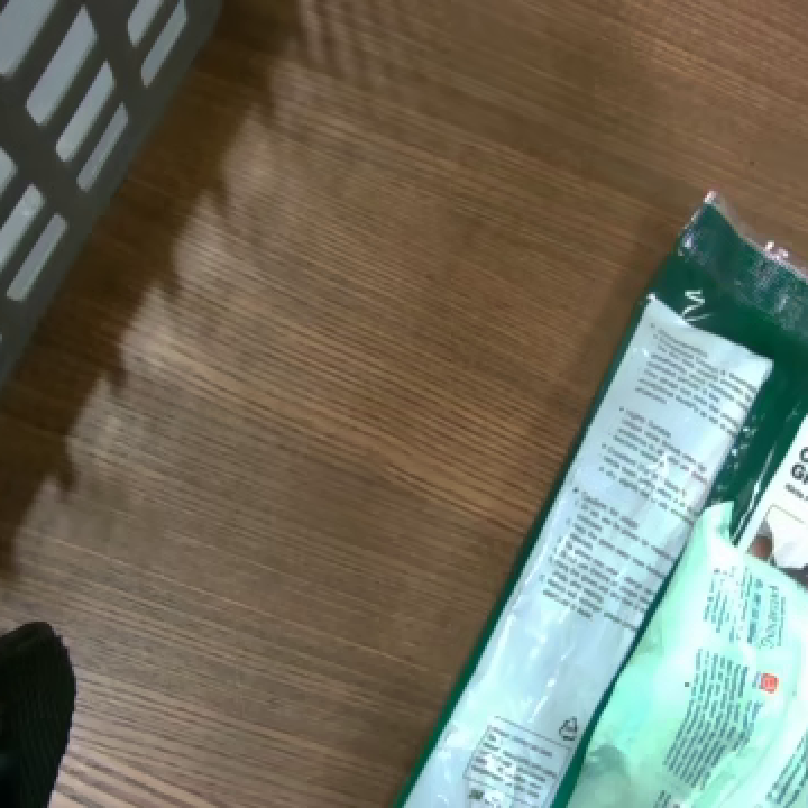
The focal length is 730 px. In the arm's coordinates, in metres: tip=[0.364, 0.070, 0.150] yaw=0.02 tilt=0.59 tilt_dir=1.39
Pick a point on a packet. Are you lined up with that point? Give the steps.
Packet: pixel (761, 380)
Where the gripper would land: (387, 559)
Offset right in the image ≈ 0.136 m
Offset up in the image ≈ 0.065 m
Image right, in the arm's axes = (cos(yaw), sin(yaw)) = (cos(0.02), sin(0.02)) = (1.000, 0.020)
Image up, in the arm's axes = (-sin(yaw), cos(yaw)) = (-0.020, 1.000)
Move = offset right × image right + offset up × image up = 0.136 × (1.000, 0.020) + 0.065 × (-0.020, 1.000) = (0.135, 0.068) m
New position = tip + move = (0.364, 0.070) + (0.135, 0.068) = (0.499, 0.138) m
Length of the move = √(0.135² + 0.068²) = 0.151 m
Lined up (within 0.02 m)? 0.151 ≥ 0.02, so no
